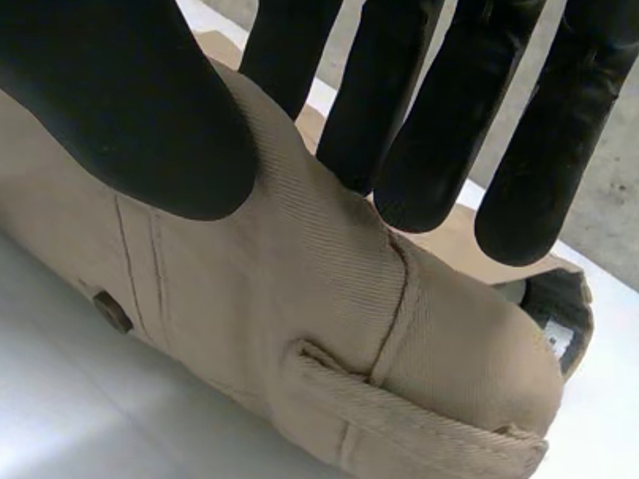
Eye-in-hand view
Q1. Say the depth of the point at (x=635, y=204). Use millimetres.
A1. The depth is 609 mm.

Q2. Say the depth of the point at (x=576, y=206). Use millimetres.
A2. The depth is 636 mm.

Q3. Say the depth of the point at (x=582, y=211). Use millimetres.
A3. The depth is 633 mm.

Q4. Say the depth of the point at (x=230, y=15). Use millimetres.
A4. The depth is 804 mm.

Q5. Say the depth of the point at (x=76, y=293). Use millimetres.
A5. The depth is 239 mm.

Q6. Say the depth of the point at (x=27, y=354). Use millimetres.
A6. The depth is 207 mm.

